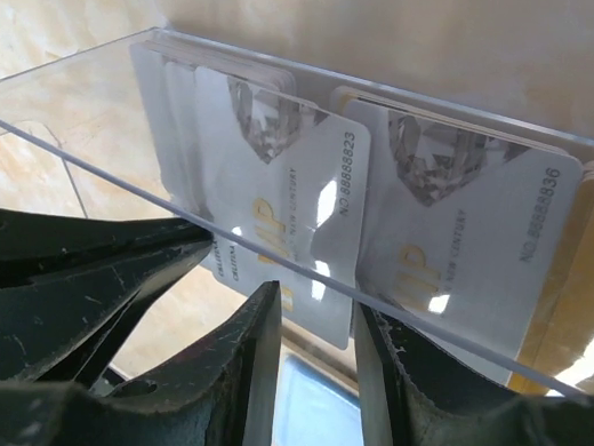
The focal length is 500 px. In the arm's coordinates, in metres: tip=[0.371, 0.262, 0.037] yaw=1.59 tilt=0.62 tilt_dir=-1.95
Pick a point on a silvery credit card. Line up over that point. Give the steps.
Silvery credit card: pixel (470, 190)
Spot straight below the gripper: (324, 282)
Gap right in the image ≈ 0.037 m
Gap up in the image ≈ 0.046 m
Image right, in the arm's axes = (cos(yaw), sin(yaw)) = (cos(1.59), sin(1.59)) = (-0.019, 1.000)
Image up, in the arm's axes = (-sin(yaw), cos(yaw)) = (-1.000, -0.019)
Move = gap right · image right + gap up · image up = 0.037 · (-0.019, 1.000) + 0.046 · (-1.000, -0.019) = (-0.047, 0.036) m
Target = tip + move = (0.371, 0.262) + (-0.047, 0.036) = (0.324, 0.298) m
Length of the move = √((-0.047)² + 0.036²) = 0.059 m
Lined up already (within 0.02 m)? 0.059 ≥ 0.02, so no
